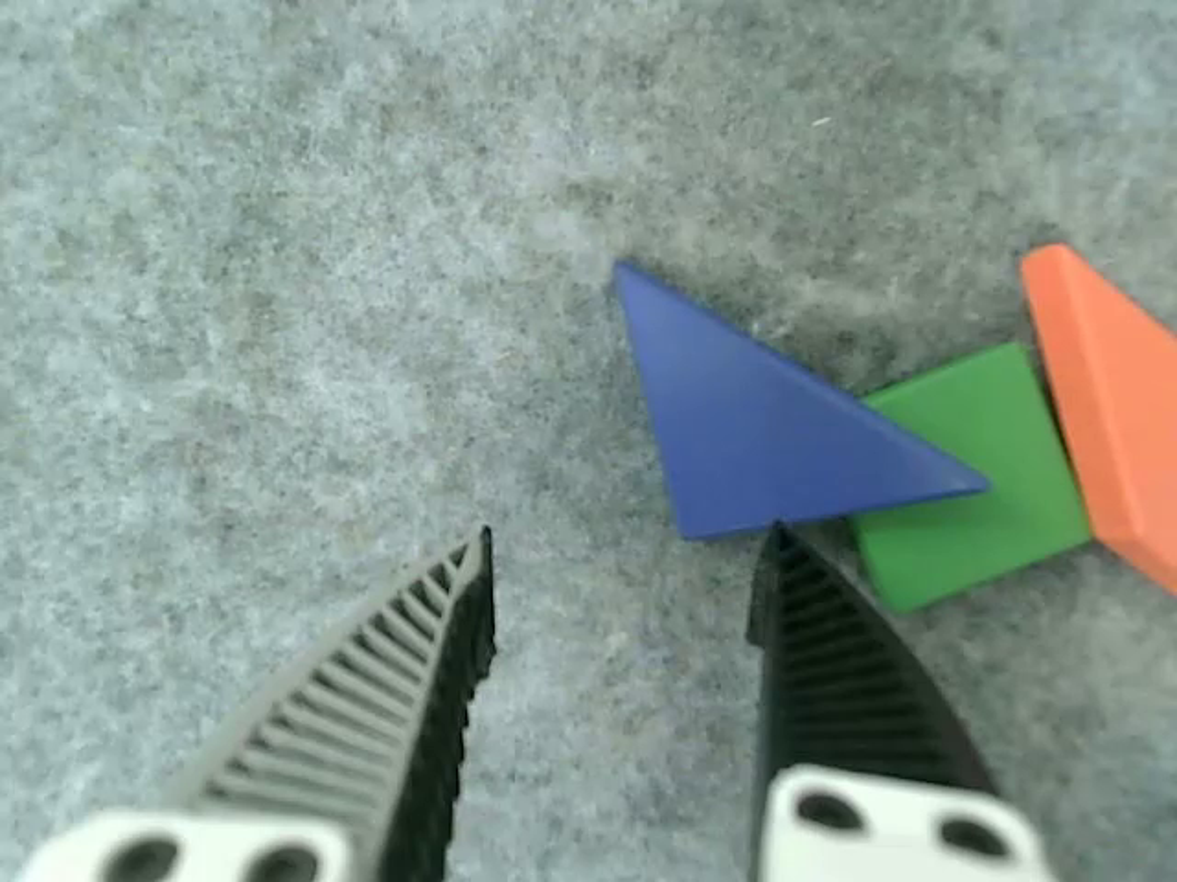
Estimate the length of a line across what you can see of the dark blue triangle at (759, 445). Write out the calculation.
Actual size ≈ 3.1 cm
Edges: (704, 537), (805, 370)
Size in pixels = √((805 − 704)² + (537 − 370)²) = 195 px
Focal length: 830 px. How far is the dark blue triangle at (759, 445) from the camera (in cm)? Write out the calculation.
Depth = focal length × actual size ÷ size in pixels = 830 × 3.1 ÷ 195 = 13.2 cm
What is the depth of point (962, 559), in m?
0.14
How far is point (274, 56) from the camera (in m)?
0.15
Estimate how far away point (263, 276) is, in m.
0.15
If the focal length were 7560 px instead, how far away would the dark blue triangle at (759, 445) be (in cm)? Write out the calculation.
Depth = focal length × actual size ÷ size in pixels = 7560 × 3.1 ÷ 195 = 120.2 cm
